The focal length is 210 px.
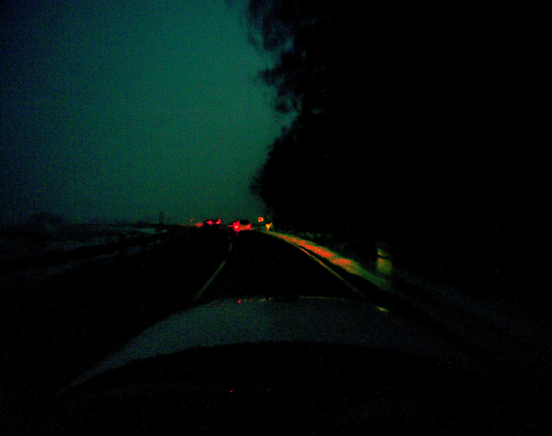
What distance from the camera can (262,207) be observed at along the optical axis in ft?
83.0

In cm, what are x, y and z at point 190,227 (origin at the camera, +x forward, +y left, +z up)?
(4629, 2002, -240)

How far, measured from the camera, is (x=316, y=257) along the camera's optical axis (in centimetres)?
751

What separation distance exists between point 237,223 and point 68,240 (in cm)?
1329

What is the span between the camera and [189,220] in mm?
46619

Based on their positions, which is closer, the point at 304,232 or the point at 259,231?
the point at 304,232

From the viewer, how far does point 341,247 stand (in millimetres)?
11549

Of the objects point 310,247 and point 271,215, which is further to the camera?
point 271,215

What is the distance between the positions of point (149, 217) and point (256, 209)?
4400 centimetres

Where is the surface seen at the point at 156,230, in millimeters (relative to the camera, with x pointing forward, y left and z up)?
(12933, 7736, -818)

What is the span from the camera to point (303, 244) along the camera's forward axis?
1050cm

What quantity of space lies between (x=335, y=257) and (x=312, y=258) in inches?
38.0

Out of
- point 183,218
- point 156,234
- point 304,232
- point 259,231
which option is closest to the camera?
point 156,234

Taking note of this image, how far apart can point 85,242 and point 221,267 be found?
1482 centimetres

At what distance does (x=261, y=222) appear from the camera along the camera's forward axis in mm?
25376

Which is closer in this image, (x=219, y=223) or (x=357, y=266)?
(x=357, y=266)

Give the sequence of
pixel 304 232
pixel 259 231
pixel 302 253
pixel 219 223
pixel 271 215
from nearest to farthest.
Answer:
pixel 302 253
pixel 304 232
pixel 259 231
pixel 271 215
pixel 219 223

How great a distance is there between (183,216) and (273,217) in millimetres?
28909

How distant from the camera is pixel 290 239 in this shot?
42.8 ft

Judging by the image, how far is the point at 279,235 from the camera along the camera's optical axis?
15975 millimetres

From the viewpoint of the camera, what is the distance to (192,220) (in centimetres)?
4685

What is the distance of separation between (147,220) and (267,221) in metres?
47.0

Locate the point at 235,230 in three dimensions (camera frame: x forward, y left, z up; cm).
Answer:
(2046, 439, -138)
